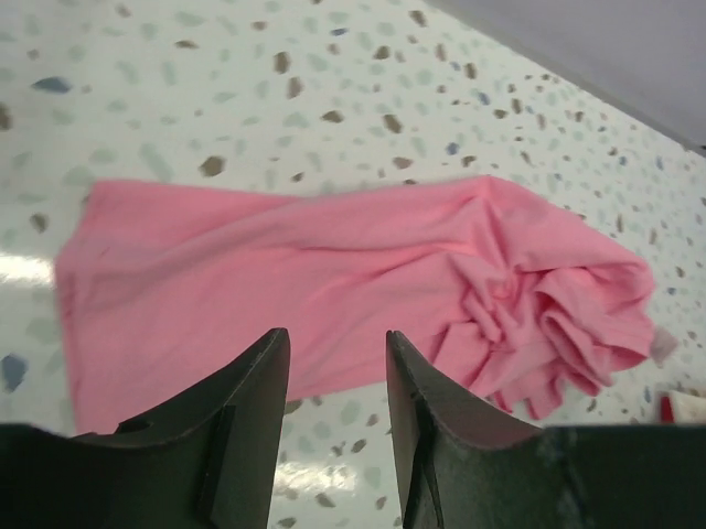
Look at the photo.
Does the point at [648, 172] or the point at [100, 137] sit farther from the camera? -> The point at [648, 172] is further away.
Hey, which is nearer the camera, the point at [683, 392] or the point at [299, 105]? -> The point at [299, 105], I think.
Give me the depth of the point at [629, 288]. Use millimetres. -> I'd estimate 418 mm.
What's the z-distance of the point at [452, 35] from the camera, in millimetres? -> It's about 455 mm away.
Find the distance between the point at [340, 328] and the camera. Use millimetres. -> 351 mm, roughly.
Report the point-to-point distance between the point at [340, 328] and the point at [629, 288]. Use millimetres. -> About 290 mm.
